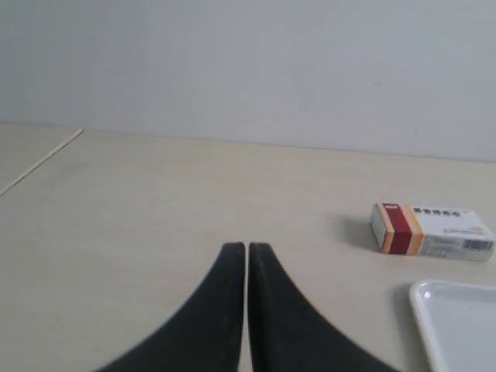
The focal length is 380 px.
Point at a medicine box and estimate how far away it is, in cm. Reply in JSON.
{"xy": [432, 229], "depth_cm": 43.8}
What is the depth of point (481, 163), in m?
0.660
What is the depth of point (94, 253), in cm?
42.6
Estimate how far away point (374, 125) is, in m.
0.662
